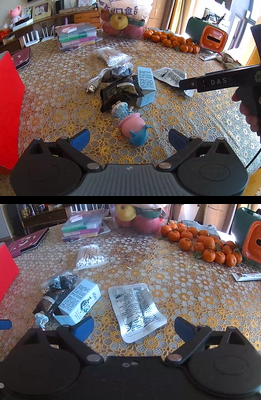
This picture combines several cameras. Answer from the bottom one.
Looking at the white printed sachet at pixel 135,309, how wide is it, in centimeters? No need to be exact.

6

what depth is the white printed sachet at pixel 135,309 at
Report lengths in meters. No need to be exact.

0.20

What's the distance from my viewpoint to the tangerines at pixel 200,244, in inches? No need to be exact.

12

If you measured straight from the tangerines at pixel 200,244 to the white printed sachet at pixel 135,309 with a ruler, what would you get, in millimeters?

248

